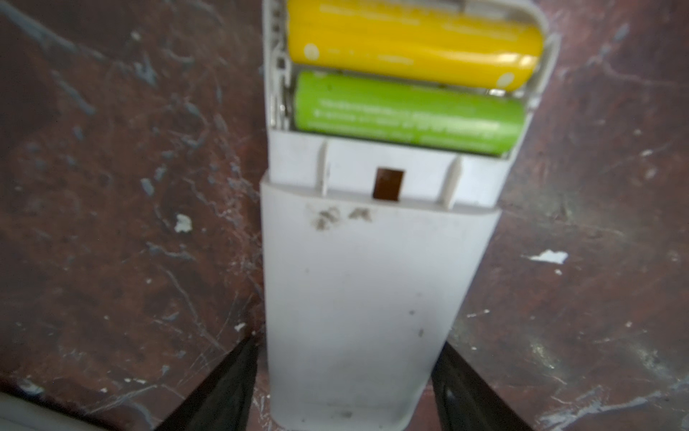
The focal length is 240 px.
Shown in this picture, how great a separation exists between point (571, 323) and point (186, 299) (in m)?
0.14

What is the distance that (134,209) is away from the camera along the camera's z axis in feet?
0.23

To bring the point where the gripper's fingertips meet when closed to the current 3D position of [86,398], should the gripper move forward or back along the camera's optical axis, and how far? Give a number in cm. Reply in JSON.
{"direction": "forward", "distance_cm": 1.9}

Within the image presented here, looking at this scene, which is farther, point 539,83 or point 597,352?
point 597,352

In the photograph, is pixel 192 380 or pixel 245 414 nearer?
pixel 245 414

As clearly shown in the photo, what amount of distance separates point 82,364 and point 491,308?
16.6cm

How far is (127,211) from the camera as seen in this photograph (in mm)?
70

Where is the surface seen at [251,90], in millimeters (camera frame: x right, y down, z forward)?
(-21, -27, 56)

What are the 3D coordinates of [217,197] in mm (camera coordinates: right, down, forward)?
(-35, -5, 68)

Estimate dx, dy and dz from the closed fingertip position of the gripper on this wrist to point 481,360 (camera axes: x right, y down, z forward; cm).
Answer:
(5.7, 0.5, 0.5)

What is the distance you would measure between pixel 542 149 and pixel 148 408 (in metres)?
0.19

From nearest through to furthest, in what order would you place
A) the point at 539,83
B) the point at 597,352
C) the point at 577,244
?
the point at 539,83, the point at 577,244, the point at 597,352

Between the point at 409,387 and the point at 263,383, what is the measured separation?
0.07 metres

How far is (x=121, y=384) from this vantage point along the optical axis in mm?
108

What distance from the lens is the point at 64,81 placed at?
0.181ft

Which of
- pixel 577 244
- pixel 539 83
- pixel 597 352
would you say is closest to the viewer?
pixel 539 83

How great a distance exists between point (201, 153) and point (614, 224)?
0.387 feet

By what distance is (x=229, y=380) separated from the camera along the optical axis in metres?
0.07

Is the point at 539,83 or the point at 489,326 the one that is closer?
the point at 539,83

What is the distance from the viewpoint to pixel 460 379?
2.64 inches

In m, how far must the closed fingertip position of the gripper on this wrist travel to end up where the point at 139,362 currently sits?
0.09

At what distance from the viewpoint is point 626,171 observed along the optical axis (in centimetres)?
6.4

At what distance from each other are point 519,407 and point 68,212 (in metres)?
0.19

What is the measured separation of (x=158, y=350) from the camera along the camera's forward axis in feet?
0.32

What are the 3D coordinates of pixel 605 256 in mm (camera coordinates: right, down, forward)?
(83, 12, 76)

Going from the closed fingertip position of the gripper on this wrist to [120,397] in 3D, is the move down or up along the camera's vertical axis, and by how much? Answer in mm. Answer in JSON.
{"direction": "down", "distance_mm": 29}

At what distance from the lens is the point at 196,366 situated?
0.334 ft
